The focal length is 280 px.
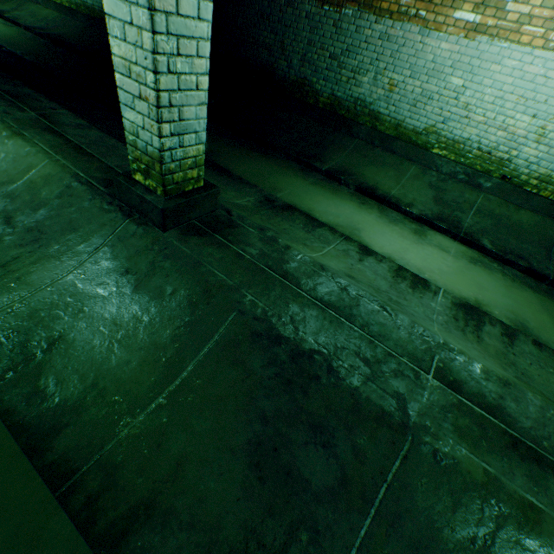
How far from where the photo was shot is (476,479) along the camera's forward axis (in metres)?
1.40

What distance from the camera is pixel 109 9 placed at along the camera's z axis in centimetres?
162

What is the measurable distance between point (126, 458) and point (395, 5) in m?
6.78

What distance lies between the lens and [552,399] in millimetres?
2084

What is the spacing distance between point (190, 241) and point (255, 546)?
6.33ft

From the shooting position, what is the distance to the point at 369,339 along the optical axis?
1.91 metres

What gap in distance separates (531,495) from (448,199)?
181 inches

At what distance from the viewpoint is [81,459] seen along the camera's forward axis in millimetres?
1404

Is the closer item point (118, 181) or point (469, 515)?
point (469, 515)

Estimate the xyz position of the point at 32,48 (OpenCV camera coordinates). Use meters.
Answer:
(-6.40, -5.99, 7.25)

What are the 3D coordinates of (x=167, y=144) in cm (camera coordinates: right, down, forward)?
(-78, -94, 197)

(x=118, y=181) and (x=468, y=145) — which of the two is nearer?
(x=118, y=181)

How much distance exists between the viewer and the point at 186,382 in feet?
5.61

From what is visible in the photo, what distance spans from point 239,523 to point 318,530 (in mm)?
385

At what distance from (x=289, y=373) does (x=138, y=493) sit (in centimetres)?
95

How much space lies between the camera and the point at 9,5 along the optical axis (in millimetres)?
9742

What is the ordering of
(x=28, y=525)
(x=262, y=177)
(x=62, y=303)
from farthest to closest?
(x=262, y=177) > (x=62, y=303) > (x=28, y=525)

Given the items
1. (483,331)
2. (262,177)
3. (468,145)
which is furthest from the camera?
(468,145)

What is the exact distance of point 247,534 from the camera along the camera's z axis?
4.31 ft

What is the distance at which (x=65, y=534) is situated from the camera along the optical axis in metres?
1.30

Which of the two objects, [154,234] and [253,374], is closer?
[253,374]

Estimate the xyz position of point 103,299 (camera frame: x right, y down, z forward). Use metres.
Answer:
(-1.25, 0.16, 2.00)

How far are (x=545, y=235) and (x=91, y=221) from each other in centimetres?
626
